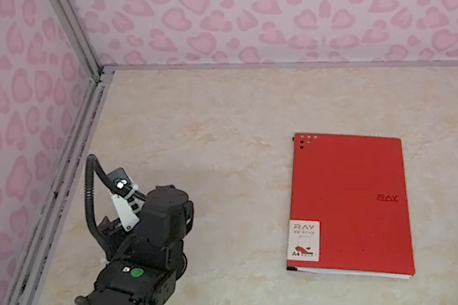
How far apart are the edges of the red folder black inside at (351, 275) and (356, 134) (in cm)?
30.9
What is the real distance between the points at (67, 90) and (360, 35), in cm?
72.8
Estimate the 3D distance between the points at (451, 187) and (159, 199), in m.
0.629
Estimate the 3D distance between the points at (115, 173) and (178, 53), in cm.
58.2
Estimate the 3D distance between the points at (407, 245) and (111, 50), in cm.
85.9
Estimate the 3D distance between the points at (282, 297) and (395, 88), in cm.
57.6
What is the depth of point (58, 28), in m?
1.113
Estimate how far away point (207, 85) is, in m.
1.211
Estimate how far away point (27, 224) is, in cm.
100.0
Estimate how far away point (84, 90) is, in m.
1.251
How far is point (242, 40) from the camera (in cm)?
121.3
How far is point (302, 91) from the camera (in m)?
1.189
